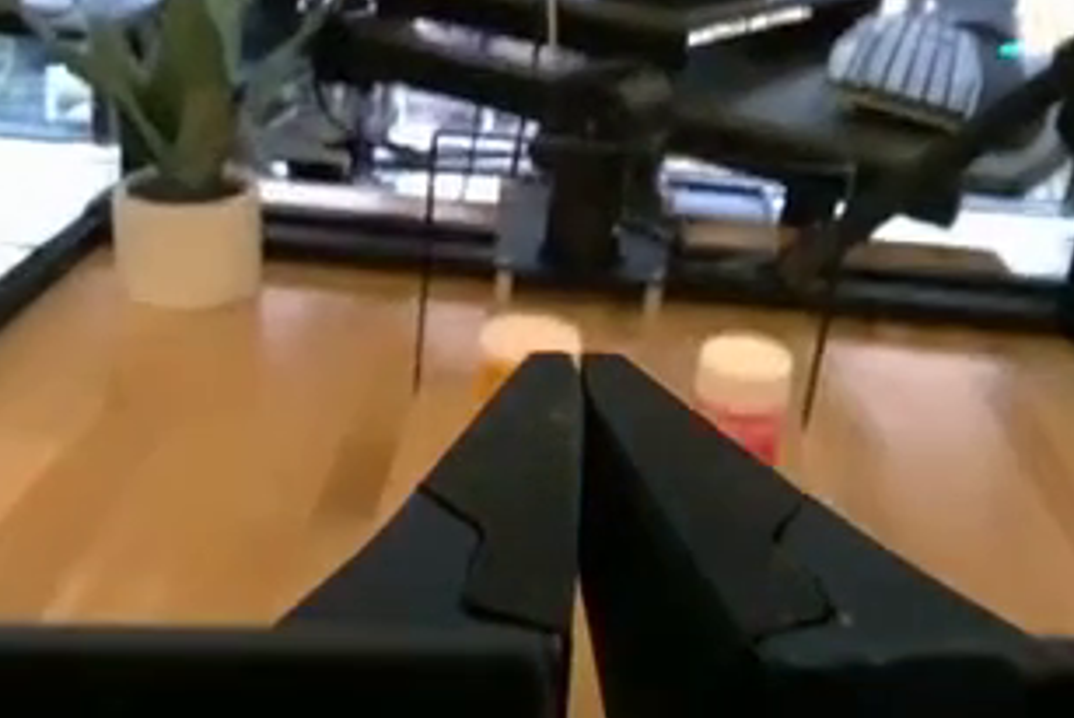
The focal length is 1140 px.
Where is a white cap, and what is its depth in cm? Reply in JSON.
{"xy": [739, 380], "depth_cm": 48.5}
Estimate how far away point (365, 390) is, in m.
0.655
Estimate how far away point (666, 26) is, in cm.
86.3
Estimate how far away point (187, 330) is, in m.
0.722
